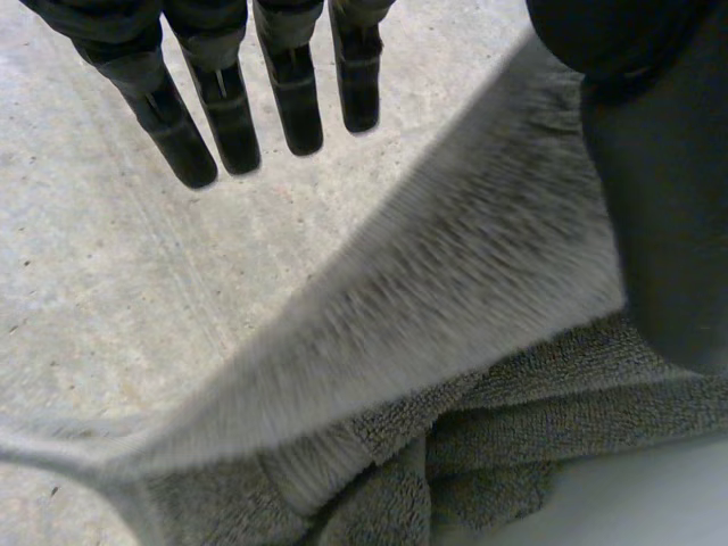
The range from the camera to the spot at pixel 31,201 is nineteen inches.
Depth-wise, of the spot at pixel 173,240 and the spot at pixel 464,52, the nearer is the spot at pixel 173,240.
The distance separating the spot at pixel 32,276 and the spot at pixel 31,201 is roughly three inches.
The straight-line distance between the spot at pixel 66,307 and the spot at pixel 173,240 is five inches.
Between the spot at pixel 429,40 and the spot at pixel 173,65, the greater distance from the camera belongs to the spot at pixel 429,40.
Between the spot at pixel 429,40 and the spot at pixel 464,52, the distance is three inches.
